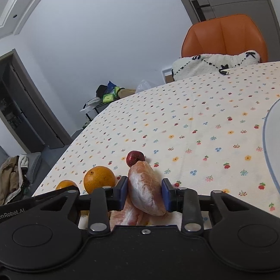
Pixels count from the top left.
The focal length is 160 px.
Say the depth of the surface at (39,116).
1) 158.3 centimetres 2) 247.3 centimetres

2)

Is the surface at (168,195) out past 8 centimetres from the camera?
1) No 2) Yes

2)

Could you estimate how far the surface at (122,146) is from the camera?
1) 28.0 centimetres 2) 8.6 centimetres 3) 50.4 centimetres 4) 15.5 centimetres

1)

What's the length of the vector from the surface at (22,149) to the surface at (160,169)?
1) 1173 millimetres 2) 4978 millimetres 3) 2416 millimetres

3)

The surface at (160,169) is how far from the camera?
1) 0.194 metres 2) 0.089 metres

1)

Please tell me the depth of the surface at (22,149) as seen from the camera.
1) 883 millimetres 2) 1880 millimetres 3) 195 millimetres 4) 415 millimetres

2)

